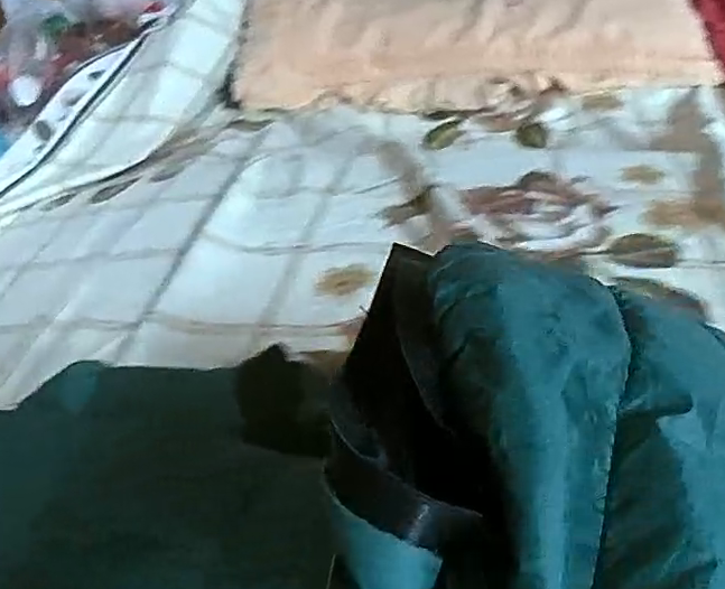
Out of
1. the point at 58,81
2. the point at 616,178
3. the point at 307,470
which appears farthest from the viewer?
the point at 58,81

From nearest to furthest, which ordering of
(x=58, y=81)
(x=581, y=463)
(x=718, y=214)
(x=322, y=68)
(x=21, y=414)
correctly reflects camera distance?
(x=581, y=463), (x=21, y=414), (x=718, y=214), (x=322, y=68), (x=58, y=81)

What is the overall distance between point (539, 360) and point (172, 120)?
2.948 feet

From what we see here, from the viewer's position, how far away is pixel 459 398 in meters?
0.11

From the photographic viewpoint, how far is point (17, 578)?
26.0cm

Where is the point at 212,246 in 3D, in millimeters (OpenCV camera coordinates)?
(-119, -40, 544)

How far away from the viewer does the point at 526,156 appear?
1.944 ft

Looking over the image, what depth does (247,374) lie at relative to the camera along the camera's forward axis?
1.219ft

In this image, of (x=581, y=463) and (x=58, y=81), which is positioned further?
(x=58, y=81)

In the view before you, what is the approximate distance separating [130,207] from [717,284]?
1.794 ft

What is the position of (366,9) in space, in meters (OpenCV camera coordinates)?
(0.003, -0.398, 0.903)

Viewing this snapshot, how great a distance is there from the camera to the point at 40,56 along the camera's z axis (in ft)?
3.52

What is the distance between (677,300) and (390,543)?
0.35 meters

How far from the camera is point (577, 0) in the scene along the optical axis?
0.82 metres

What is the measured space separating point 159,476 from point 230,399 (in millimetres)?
74

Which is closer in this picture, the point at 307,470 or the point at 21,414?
the point at 307,470

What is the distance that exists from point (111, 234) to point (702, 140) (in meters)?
0.56

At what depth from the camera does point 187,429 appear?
0.33 m

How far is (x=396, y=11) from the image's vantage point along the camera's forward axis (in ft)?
2.91

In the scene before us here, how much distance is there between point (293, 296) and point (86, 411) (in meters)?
0.17

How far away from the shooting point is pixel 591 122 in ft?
2.45

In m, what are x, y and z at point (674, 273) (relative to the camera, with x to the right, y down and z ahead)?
(0.201, -0.018, 0.417)

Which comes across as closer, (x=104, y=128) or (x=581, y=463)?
(x=581, y=463)
